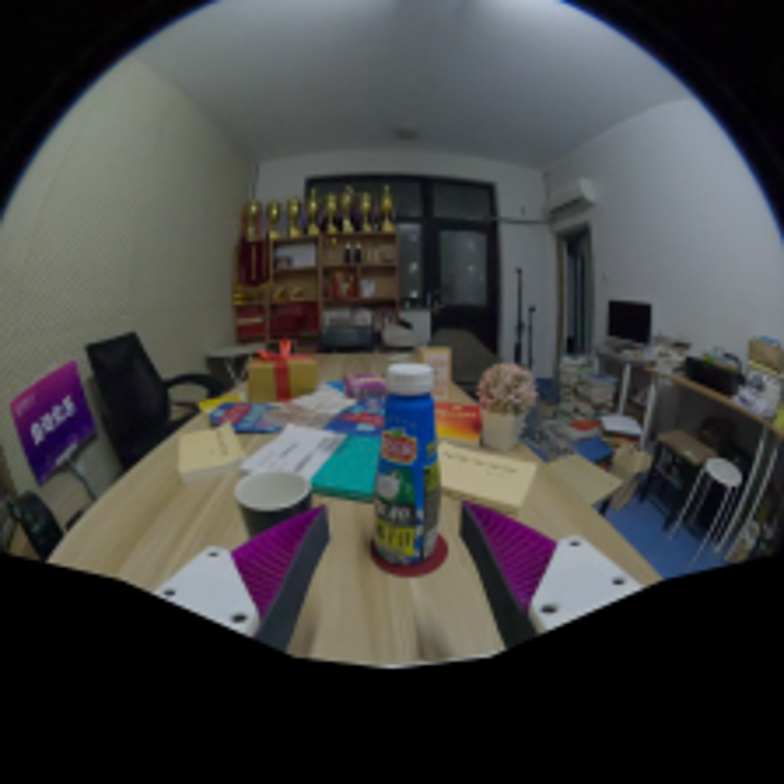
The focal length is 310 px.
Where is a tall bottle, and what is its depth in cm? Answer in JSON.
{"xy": [407, 463], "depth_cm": 26.8}
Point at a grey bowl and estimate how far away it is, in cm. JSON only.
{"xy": [274, 498], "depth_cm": 30.5}
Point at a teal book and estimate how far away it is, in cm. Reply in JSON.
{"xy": [348, 463], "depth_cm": 50.3}
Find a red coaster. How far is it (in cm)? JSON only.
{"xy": [411, 568], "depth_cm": 29.2}
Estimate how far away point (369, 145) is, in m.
2.79
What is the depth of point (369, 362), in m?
1.48
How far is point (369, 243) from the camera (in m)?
3.14
